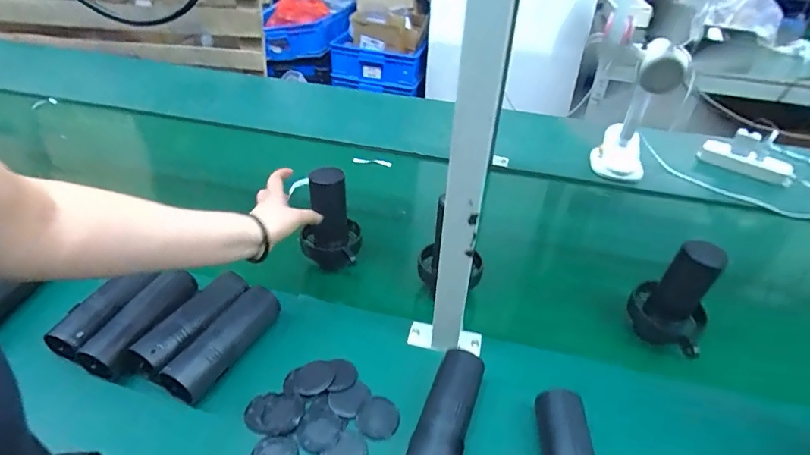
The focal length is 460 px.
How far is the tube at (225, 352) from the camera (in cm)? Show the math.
Endpoints: (272, 293), (171, 394)
Actual span ≈ 18.6 cm
Span in the image = √((272 − 171)² + (394 − 293)²) = 143 px
Depth = focal length × actual span / span in the image = 460 × 18.6 / 143 = 59.8 cm
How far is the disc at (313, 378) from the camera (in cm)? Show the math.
Endpoints: (293, 375), (334, 375)
Actual span ≈ 5.2 cm
Span in the image = 334 − 293 = 41 px
Depth = focal length × actual span / span in the image = 460 × 5.2 / 41 = 58.3 cm
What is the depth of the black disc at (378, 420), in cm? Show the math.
Endpoints: (355, 418), (400, 418)
Actual span ≈ 5.4 cm
Span in the image = 400 − 355 = 45 px
Depth = focal length × actual span / span in the image = 460 × 5.4 / 45 = 55.2 cm
